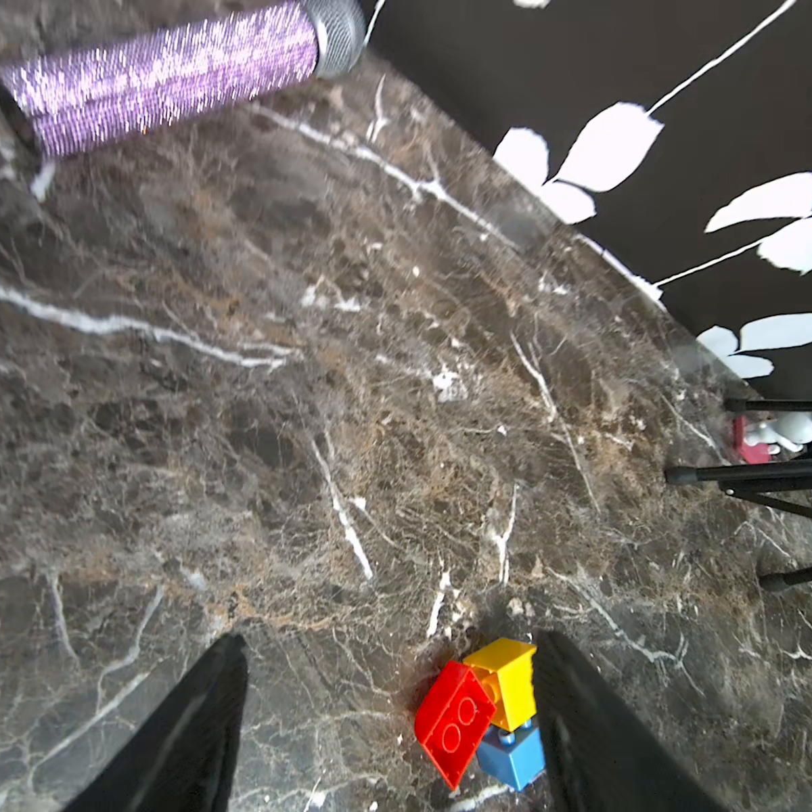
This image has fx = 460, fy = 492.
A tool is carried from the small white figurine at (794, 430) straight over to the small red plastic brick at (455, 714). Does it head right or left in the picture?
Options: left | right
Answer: left
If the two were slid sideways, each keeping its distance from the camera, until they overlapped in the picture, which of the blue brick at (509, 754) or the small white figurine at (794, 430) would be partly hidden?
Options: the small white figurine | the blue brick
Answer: the small white figurine
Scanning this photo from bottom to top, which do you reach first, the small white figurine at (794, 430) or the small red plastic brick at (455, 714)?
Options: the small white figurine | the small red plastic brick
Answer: the small red plastic brick
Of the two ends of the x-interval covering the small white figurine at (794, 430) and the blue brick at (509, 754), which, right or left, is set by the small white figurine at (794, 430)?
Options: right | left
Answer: right
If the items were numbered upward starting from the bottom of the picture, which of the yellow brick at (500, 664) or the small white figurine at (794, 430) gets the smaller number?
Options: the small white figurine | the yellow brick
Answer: the yellow brick
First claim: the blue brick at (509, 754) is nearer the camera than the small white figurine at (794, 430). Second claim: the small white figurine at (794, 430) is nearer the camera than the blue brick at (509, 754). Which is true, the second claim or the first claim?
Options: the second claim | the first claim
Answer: the first claim
